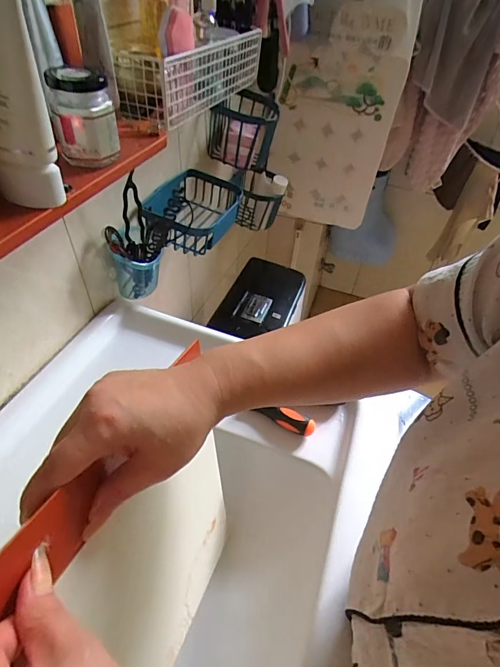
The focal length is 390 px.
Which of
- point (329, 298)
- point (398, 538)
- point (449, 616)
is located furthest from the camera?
point (329, 298)

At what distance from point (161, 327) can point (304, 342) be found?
1.219 feet

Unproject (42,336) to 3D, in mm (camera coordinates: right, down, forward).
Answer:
(-268, 4, 505)

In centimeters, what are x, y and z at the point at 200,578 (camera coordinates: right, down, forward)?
(-5.5, 26.9, 42.3)

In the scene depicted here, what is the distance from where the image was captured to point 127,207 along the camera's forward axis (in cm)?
54.4

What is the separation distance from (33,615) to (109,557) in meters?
0.239

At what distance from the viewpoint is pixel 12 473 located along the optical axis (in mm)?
447

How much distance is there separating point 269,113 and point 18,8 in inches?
26.05

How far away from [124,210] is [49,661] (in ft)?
1.638

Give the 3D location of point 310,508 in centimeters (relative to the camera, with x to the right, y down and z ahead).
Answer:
(7.4, 21.4, 47.0)

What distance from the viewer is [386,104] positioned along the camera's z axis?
93.6cm

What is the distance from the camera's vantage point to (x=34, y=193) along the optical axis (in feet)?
1.001

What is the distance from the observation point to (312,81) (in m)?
0.924

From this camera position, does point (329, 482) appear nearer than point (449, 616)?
No

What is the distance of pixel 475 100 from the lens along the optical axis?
97.0 cm

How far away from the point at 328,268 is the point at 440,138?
2.437 ft

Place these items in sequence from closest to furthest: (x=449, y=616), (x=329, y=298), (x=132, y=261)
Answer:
(x=449, y=616) → (x=132, y=261) → (x=329, y=298)

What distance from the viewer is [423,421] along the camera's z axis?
265 mm

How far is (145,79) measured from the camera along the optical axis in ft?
1.447

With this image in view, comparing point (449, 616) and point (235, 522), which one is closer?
point (449, 616)

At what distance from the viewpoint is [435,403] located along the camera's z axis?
0.259 metres

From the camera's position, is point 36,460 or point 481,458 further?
point 36,460

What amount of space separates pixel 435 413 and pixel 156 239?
458 mm
